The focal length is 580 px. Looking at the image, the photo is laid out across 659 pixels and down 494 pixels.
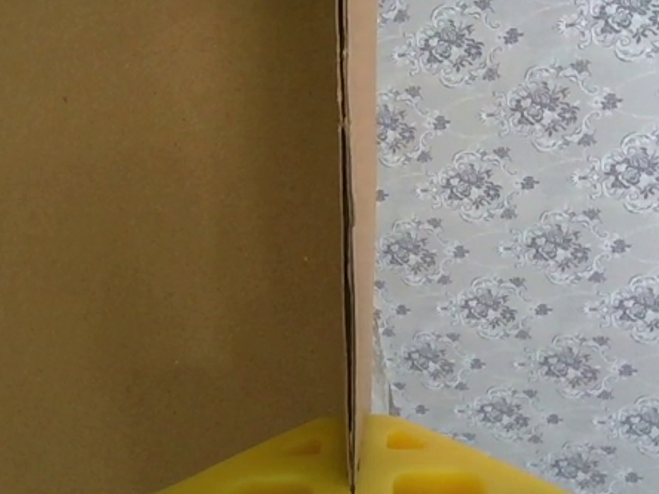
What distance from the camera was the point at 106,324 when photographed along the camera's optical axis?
144 millimetres

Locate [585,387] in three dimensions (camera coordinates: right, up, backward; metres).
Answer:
(0.230, -0.126, -0.516)

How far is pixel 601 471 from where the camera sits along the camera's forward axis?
0.543 meters

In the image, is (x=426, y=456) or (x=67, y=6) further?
(x=67, y=6)

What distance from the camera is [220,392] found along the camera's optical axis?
131 mm

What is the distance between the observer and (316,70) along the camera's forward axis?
130mm

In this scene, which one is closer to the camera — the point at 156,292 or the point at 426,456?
the point at 426,456

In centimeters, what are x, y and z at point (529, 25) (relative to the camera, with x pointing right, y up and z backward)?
(14.9, 16.5, -42.0)

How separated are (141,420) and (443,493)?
8.8cm

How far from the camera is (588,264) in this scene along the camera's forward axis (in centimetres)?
47.2

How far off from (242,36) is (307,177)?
39 millimetres

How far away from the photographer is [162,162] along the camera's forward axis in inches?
5.59

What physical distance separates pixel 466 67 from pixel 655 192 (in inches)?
6.79

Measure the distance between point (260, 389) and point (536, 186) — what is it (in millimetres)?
391

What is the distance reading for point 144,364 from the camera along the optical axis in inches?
5.47

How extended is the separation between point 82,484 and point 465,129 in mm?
398

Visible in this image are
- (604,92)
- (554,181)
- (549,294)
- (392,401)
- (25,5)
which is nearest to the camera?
(25,5)

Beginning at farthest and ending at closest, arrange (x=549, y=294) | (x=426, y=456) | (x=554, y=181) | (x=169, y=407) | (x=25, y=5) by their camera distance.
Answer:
1. (x=549, y=294)
2. (x=554, y=181)
3. (x=25, y=5)
4. (x=169, y=407)
5. (x=426, y=456)

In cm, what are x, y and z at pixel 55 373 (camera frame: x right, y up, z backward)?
(-6.9, -3.2, -14.8)

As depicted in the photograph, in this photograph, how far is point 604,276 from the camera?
1.543ft

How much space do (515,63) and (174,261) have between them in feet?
1.226

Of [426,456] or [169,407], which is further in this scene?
[169,407]

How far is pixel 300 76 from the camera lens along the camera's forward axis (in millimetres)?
131
